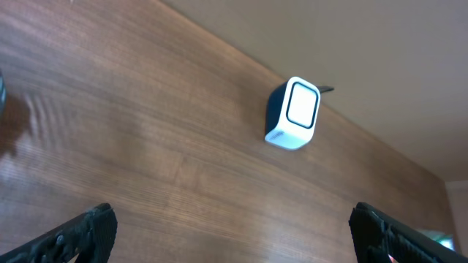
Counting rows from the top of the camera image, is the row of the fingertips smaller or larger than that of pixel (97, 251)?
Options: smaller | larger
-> smaller
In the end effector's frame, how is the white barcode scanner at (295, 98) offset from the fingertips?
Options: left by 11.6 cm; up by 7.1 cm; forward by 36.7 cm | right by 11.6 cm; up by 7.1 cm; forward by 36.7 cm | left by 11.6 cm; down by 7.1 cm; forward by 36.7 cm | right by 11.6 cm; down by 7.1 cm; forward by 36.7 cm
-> right by 11.6 cm; down by 7.1 cm; forward by 36.7 cm
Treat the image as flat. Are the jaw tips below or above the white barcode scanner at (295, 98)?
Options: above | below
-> below
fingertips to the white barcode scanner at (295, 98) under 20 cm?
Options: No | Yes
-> No
